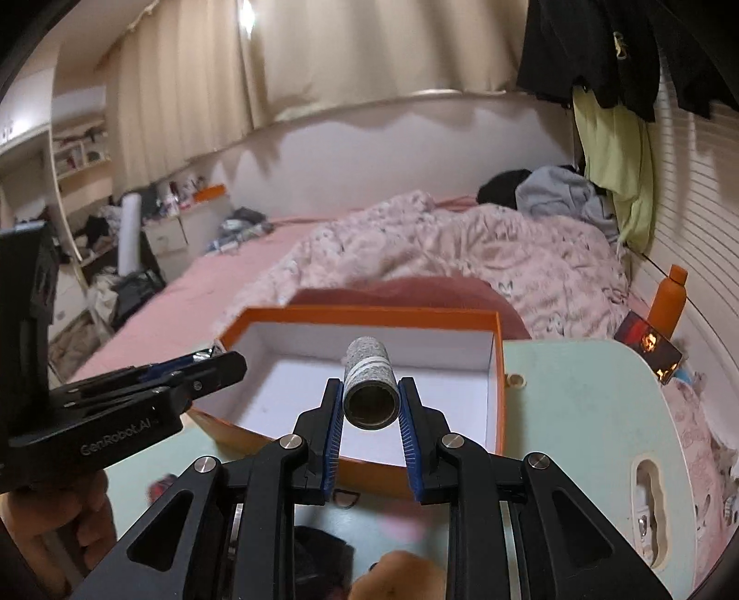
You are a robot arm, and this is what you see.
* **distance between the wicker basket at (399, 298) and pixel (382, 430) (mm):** Not found
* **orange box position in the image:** (500, 369)
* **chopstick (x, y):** Not in the image
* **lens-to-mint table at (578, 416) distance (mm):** 176
